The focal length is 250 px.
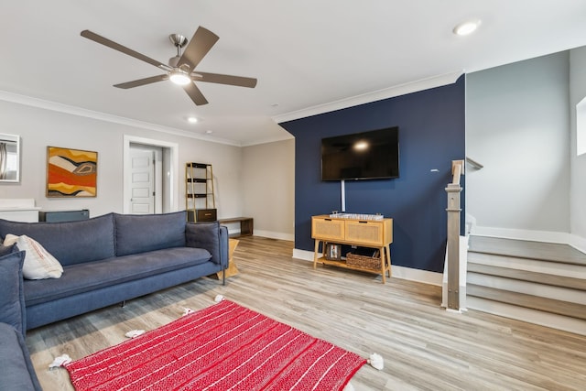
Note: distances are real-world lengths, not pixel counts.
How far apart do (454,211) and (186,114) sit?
4335 mm

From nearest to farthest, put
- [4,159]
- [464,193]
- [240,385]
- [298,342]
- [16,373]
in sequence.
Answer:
[16,373] → [240,385] → [298,342] → [464,193] → [4,159]

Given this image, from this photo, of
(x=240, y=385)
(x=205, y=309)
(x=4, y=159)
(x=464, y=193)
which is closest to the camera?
(x=240, y=385)

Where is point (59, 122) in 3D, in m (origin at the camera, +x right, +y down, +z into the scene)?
(-3.71, -1.17, 4.00)

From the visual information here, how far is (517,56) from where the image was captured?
103 inches

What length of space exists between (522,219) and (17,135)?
752 cm

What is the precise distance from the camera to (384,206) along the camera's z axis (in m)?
3.56

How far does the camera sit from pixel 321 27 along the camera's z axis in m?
2.16

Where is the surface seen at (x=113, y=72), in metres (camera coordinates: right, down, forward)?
(-2.08, -1.43, 2.93)

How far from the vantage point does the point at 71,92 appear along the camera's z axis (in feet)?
11.4

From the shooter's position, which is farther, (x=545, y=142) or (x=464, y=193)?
(x=545, y=142)

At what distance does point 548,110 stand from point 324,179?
332 centimetres

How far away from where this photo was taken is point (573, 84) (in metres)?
3.34

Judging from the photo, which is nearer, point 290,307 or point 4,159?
point 290,307

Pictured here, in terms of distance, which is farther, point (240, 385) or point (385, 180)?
point (385, 180)

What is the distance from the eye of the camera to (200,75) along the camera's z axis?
7.27ft

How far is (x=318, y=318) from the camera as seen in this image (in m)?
2.26

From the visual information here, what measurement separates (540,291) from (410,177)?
1691 millimetres

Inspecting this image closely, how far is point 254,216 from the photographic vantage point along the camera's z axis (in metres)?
6.81

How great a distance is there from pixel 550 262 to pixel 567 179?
1.75 meters

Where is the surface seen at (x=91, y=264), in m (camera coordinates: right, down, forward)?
(-1.90, 0.65, 2.37)

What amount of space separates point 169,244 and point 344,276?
230 centimetres

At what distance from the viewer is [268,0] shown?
1.83m
